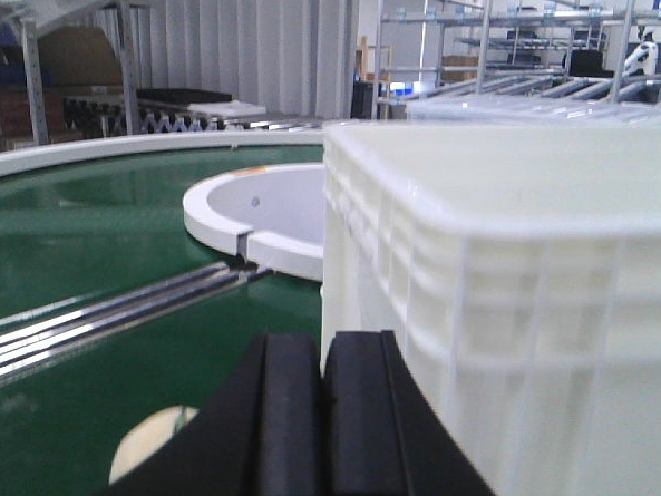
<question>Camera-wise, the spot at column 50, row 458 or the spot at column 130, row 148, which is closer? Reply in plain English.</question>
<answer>The spot at column 50, row 458 is closest.</answer>
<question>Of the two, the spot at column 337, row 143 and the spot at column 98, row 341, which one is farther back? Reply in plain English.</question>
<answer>The spot at column 98, row 341 is the farther one.</answer>
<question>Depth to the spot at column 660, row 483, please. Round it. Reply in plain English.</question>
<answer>Estimated at 25 centimetres.</answer>
